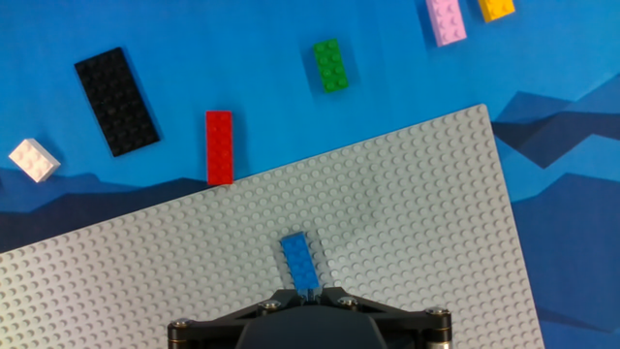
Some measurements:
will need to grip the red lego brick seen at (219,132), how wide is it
~16 millimetres

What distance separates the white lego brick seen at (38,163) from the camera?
~283 millimetres

